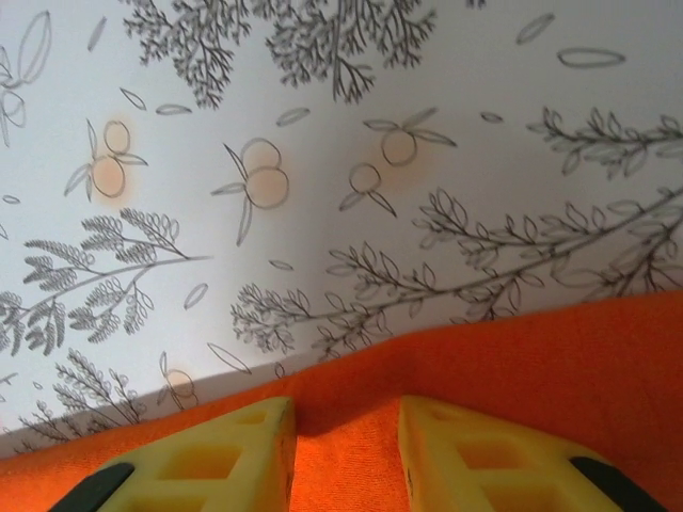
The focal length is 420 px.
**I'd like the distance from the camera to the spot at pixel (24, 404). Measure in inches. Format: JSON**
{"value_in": 6.0}

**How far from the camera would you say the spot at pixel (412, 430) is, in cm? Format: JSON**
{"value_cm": 8.1}

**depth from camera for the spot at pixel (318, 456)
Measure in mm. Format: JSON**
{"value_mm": 102}

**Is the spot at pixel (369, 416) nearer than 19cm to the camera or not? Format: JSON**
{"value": true}

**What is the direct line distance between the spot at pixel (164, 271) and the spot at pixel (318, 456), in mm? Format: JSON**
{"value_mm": 61}

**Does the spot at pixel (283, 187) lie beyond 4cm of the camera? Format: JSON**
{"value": true}

